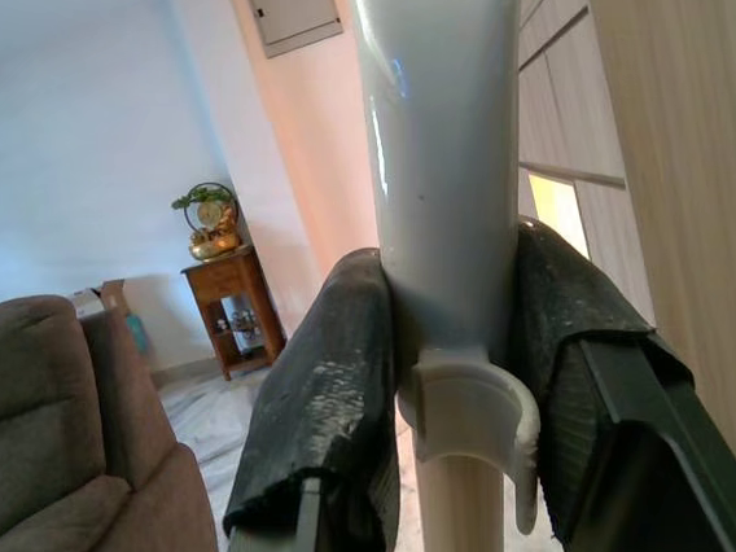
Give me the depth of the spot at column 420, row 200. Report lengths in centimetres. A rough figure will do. The depth is 7 centimetres.
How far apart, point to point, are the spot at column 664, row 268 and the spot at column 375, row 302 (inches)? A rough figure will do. The distance is about 45 inches.
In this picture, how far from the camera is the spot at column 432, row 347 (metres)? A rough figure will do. 0.08 metres.
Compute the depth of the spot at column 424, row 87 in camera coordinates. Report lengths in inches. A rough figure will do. Somewhere near 3 inches.
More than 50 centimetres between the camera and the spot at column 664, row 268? Yes.
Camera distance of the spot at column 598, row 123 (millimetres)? 1121 millimetres, roughly.
